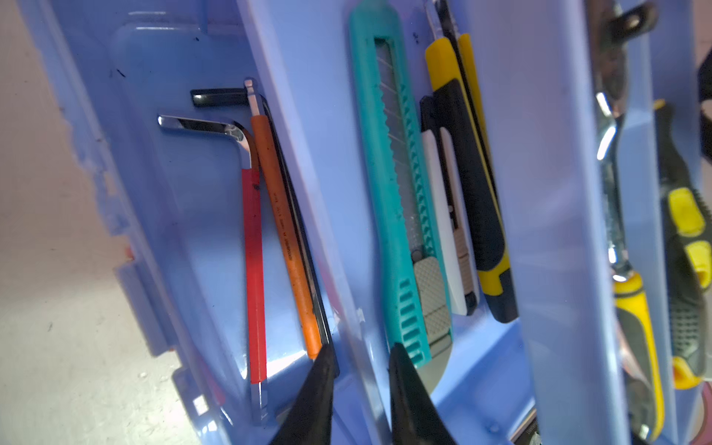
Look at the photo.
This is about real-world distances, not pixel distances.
line length pixel (428, 420) to pixel (462, 68) = 0.146 meters
camera range to pixel (297, 147) = 0.070 meters
pixel (401, 422) depth from viewpoint = 0.070 meters
farther from camera (pixel (76, 382) vs pixel (428, 420)) = pixel (76, 382)
